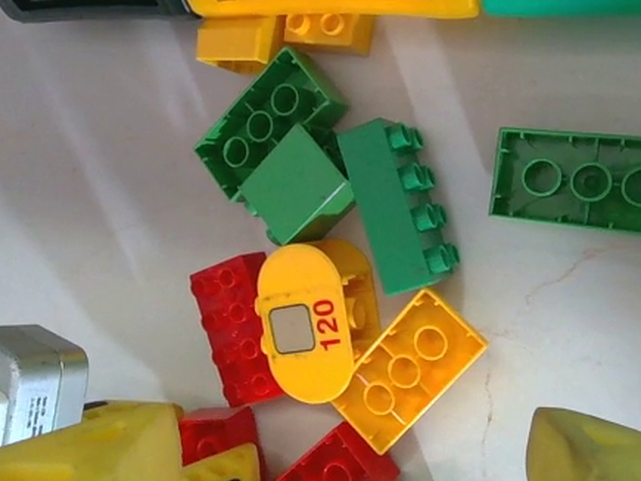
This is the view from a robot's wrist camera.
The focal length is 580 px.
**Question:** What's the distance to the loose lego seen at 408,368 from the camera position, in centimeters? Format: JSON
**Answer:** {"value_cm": 22.4}

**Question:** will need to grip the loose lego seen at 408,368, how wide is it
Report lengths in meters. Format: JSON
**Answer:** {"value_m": 0.031}

